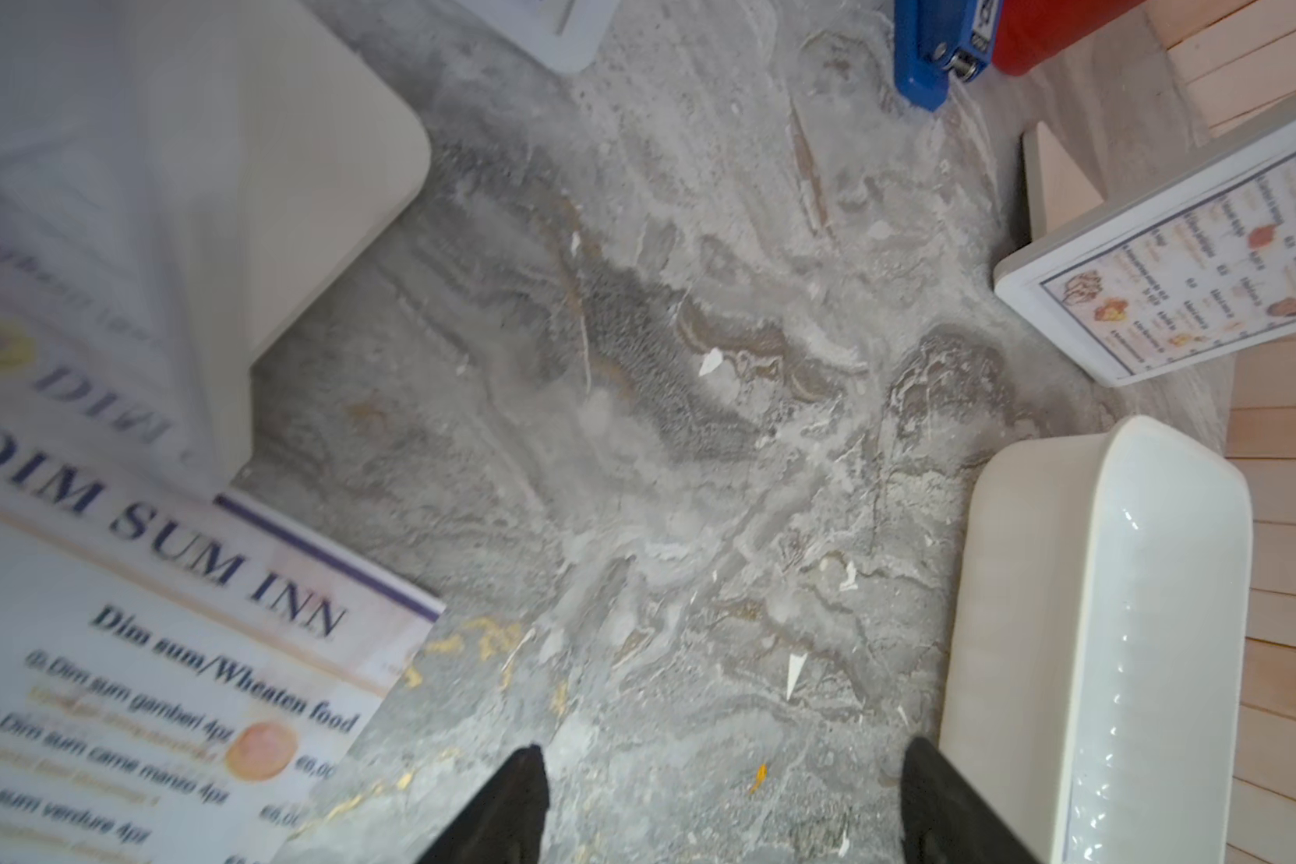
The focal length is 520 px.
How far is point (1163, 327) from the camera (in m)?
0.310
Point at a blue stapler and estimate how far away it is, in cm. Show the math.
Pixel: (946, 19)
Edge pixels: (894, 49), (991, 49)
Size in the image = 991 - 894 = 97 px
Actual size ≈ 4.2 cm
Depth = focal length × actual size / size in the image = 520 × 4.2 / 97 = 22.5 cm
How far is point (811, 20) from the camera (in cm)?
22.2
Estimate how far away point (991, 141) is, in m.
0.294
